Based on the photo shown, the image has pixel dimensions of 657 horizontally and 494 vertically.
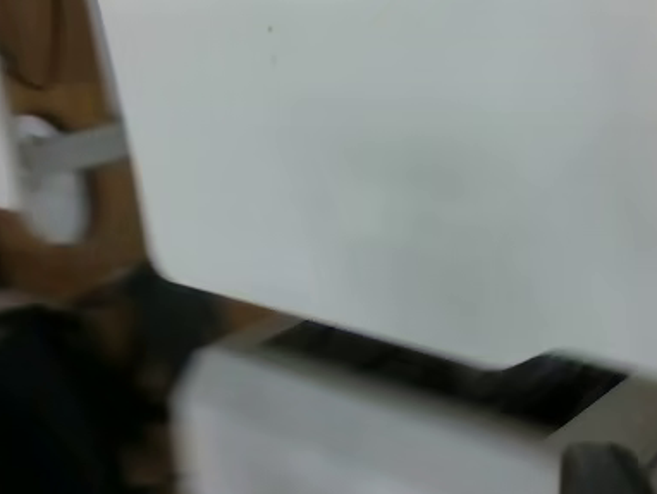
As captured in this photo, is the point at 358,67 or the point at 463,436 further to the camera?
the point at 463,436

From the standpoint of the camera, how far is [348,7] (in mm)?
690

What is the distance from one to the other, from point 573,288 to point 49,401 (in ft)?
4.730

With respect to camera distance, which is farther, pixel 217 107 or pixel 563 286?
pixel 217 107

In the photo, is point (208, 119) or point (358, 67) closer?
point (358, 67)

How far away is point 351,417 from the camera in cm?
108.7

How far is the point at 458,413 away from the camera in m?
0.998

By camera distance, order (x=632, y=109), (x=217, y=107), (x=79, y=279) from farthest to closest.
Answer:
(x=79, y=279) → (x=217, y=107) → (x=632, y=109)

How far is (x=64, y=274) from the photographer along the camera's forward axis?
2653 millimetres

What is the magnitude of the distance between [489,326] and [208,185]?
290mm

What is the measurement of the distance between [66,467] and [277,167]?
1.282 metres

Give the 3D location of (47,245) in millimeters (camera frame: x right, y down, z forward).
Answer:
(-708, -5, 2664)

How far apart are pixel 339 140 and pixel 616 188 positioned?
8.65 inches

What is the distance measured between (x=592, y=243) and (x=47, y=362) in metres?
1.440

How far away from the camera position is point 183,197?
2.973ft

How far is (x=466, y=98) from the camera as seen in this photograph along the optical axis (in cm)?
64.6

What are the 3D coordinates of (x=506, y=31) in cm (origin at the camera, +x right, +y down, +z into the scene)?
(10.4, -12.6, 60.9)

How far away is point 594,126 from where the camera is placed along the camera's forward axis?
589 mm

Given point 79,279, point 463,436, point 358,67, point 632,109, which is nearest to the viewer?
point 632,109

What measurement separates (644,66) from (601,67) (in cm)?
2.6

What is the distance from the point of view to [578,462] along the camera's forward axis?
0.390 feet

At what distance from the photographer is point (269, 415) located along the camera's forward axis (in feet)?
3.898

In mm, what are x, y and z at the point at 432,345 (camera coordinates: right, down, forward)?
(74, 70, 746)
